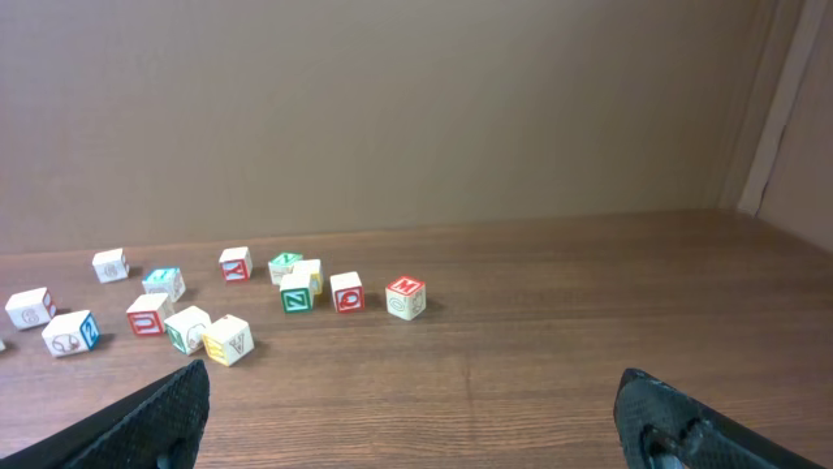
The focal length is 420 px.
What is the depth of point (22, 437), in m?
0.318
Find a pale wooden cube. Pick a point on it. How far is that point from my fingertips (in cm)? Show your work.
Where the fingertips would meet: at (411, 388), depth ≈ 9.5 cm
Pale wooden cube: at (30, 305), depth ≈ 43.5 cm
Ahead = object depth − fingertip depth = 43.5 − 9.5 = 34.0 cm
Right of the fingertips ≈ -39.7 cm
Down from the fingertips ≈ 4.0 cm
Distance = √(ahead² + right² + down²) = √(34.0² + (-39.7)² + 4.0²) = 52.4 cm
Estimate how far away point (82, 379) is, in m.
0.369
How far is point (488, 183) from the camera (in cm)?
61.3
